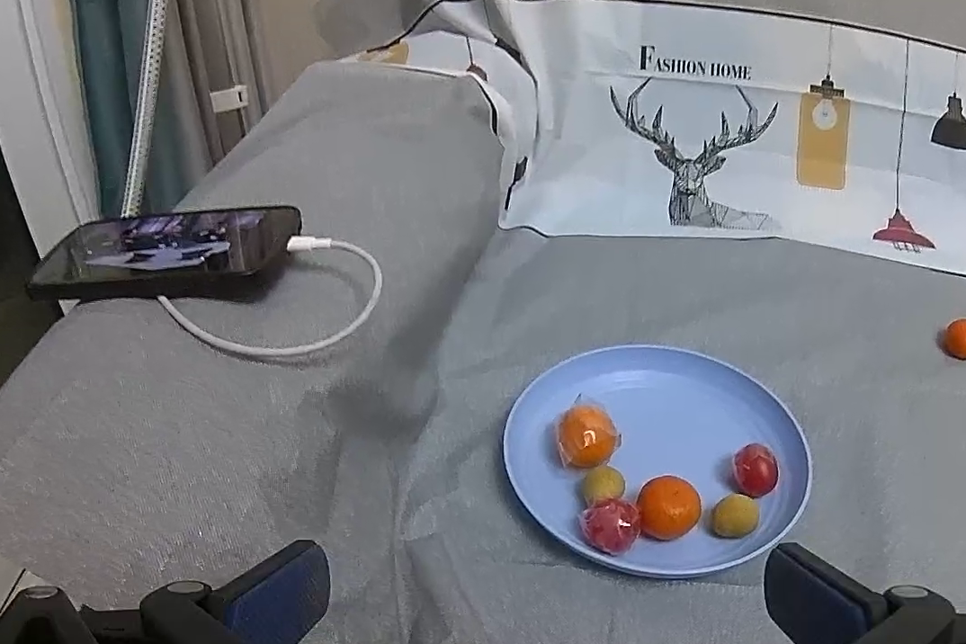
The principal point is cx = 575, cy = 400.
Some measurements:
### What are the coordinates, in centimetres, of the phone in a camera-centered frame with axes x right, y down, z forward?
(-20.6, -7.3, 31.0)

